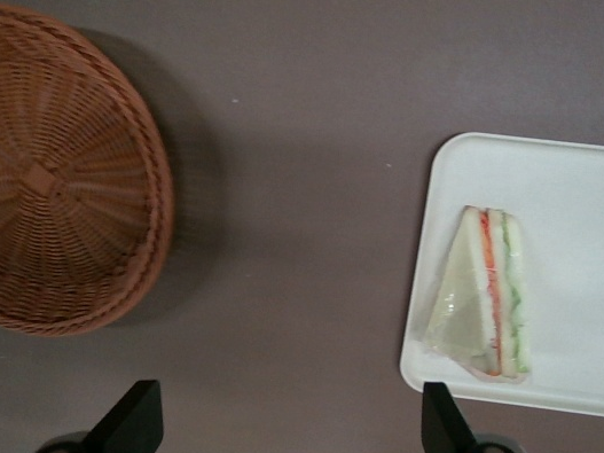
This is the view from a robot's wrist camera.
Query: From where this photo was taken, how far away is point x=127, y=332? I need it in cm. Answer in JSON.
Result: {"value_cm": 49.5}
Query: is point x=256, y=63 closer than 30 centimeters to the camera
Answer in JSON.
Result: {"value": false}
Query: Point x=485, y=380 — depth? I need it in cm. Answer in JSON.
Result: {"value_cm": 44.1}
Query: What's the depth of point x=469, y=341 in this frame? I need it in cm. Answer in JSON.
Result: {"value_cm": 35.0}
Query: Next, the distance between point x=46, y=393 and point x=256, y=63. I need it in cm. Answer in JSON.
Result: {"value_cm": 45.2}
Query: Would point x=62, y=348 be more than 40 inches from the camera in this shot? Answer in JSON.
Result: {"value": false}
